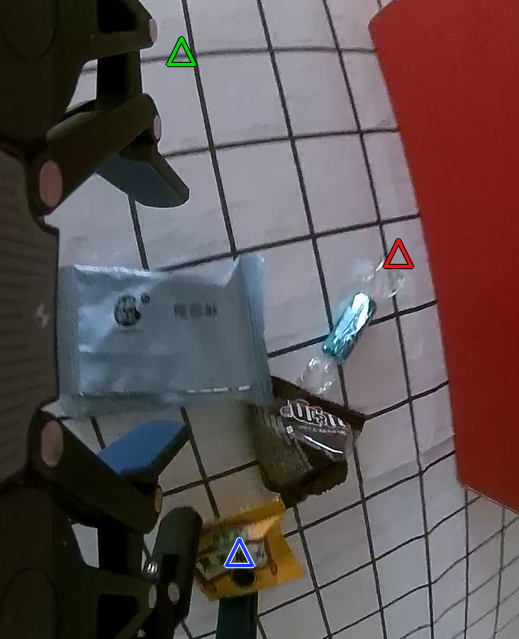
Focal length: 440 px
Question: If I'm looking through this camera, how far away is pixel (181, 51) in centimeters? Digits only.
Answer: 17.4

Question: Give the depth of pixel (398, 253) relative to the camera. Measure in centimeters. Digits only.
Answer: 21.9

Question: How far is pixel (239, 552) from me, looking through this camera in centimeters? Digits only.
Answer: 16.9

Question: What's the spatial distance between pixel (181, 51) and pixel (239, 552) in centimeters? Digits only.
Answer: 22.3

